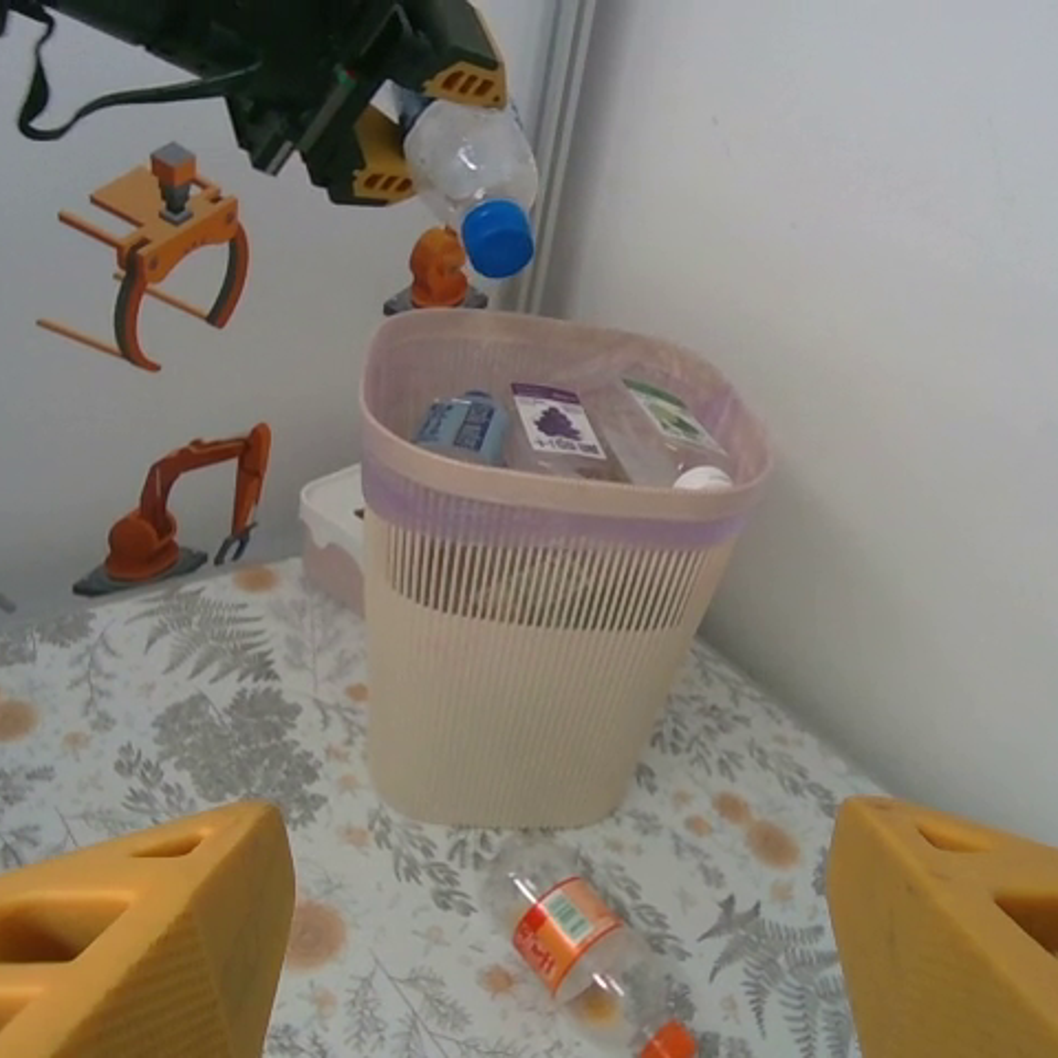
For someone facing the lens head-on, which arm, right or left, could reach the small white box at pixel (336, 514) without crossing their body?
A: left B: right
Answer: B
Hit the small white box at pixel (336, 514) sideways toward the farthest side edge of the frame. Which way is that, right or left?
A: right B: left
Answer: A
